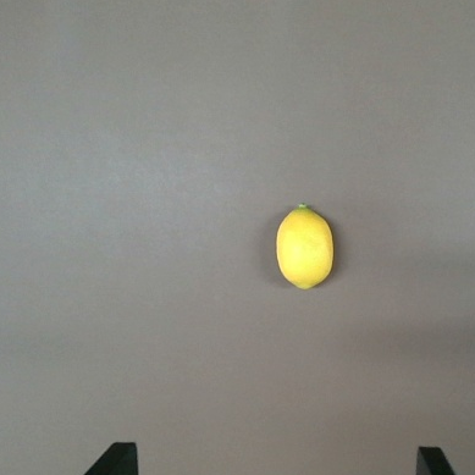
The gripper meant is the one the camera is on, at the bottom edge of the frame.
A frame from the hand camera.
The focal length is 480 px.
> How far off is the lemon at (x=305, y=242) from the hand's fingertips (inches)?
The fingertips are 14.0 inches from the lemon at (x=305, y=242).
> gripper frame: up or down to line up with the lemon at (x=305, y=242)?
In the gripper's frame, the vertical direction toward the lemon at (x=305, y=242) is up.
